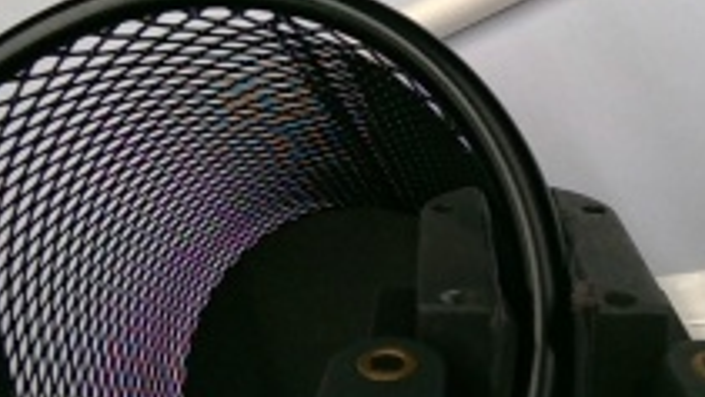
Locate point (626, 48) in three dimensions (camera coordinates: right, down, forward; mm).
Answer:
(73, -40, 185)

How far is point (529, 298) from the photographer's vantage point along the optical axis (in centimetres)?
8.5

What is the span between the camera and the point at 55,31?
0.119m

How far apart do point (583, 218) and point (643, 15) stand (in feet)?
0.365

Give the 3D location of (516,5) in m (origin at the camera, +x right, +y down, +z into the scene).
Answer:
(0.046, -0.054, 0.197)

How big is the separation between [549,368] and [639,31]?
0.134 meters

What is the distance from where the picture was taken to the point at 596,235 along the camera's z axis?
9.2 cm

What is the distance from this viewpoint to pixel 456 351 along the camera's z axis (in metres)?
0.078

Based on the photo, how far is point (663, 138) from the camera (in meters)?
0.176

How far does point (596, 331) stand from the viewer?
75 mm

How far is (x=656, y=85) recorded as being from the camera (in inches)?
7.10

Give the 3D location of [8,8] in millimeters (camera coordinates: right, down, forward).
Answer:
(-106, -60, 241)

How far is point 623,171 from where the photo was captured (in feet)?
0.577

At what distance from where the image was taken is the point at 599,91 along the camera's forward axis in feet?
0.602

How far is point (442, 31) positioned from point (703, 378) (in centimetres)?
14.8
